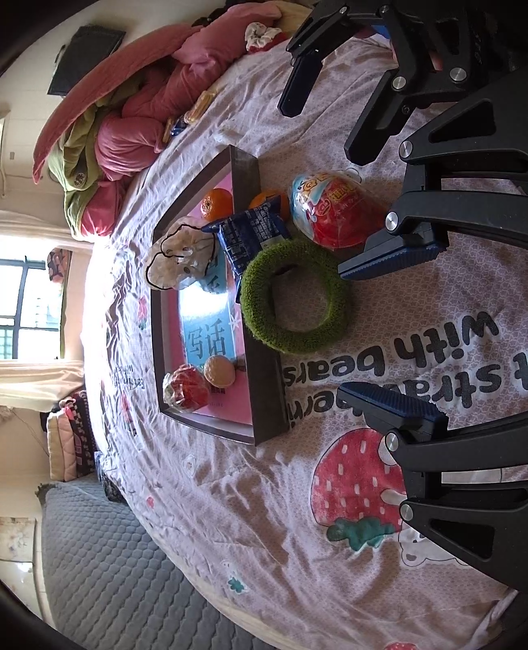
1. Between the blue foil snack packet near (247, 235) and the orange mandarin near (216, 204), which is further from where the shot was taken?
the orange mandarin
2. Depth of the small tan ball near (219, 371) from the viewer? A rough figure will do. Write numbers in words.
two hundred thirty-five millimetres
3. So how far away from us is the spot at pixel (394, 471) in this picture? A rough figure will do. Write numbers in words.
one hundred thirty-seven millimetres
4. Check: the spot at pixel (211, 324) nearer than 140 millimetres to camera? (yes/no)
no
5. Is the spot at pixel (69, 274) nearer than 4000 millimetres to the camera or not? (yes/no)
yes
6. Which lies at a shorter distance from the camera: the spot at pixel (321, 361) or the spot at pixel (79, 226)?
the spot at pixel (321, 361)
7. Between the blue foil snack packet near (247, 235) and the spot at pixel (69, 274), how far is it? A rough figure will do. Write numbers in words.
three thousand one hundred thirty-four millimetres
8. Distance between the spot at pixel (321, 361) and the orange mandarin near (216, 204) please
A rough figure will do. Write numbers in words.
one hundred eighty-nine millimetres
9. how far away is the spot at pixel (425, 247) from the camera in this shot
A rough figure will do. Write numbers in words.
sixty-eight millimetres
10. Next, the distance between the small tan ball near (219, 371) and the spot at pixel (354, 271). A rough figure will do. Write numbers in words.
one hundred seventy-two millimetres
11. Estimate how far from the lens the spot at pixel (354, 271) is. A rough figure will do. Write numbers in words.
one hundred six millimetres
